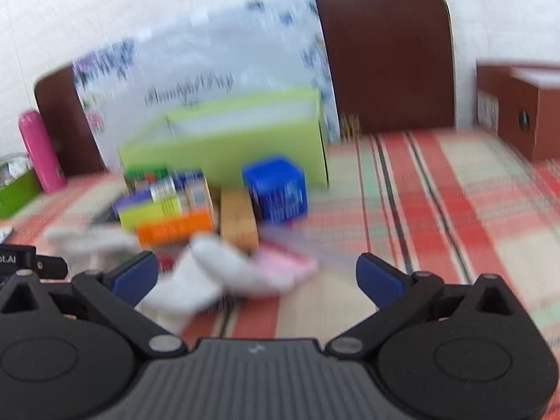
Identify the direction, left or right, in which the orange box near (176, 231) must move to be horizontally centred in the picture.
right

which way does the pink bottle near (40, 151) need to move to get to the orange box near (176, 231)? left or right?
right

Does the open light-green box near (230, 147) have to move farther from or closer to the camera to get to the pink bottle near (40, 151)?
farther

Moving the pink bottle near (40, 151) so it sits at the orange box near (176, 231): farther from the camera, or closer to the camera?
closer

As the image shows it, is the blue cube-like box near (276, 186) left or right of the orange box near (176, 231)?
right

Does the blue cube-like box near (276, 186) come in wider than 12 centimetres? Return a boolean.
False

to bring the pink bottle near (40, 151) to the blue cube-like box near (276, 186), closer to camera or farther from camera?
closer

